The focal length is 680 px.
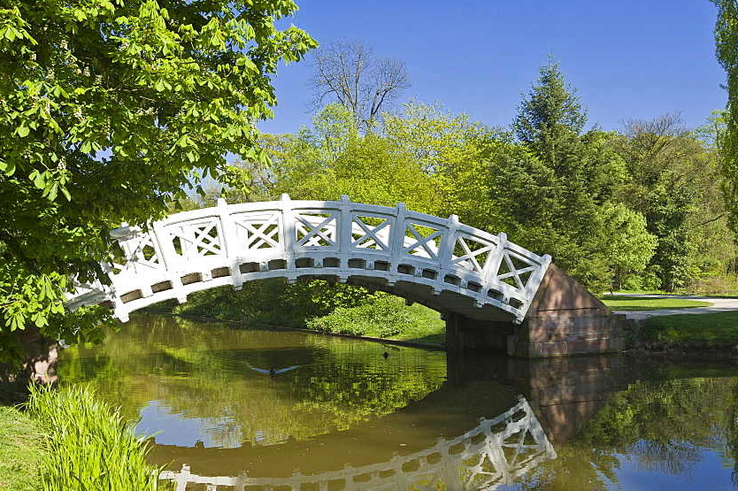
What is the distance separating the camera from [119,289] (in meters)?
12.4

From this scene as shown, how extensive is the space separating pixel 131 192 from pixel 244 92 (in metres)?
1.77

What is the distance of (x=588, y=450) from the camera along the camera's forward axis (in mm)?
8980

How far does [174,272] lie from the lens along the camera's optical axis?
12794 mm

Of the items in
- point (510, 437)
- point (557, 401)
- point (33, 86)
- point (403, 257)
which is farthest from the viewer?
point (403, 257)

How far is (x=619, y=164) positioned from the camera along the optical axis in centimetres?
4063

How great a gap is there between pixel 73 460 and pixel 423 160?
3005 cm

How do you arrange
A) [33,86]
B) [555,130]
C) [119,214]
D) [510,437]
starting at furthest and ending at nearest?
1. [555,130]
2. [510,437]
3. [119,214]
4. [33,86]

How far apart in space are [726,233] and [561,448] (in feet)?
120

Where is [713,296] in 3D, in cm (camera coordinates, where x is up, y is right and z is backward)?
(-216, 1443, -2878)

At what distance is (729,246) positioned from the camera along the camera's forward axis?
41311mm

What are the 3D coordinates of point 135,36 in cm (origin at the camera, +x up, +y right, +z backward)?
(207, -231, -672)

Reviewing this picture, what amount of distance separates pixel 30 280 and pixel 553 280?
12.8 m

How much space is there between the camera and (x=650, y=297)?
28238 millimetres

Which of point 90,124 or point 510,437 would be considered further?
point 510,437

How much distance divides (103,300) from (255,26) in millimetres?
6756

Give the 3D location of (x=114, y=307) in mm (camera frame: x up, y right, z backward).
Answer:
(-1171, -4811, -12703)

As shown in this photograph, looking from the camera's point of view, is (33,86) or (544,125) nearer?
(33,86)

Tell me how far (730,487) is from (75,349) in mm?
19989

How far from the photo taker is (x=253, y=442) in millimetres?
9839

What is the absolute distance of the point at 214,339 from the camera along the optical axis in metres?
25.1

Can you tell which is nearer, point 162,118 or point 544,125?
point 162,118

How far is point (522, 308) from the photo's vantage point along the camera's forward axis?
16.6 metres
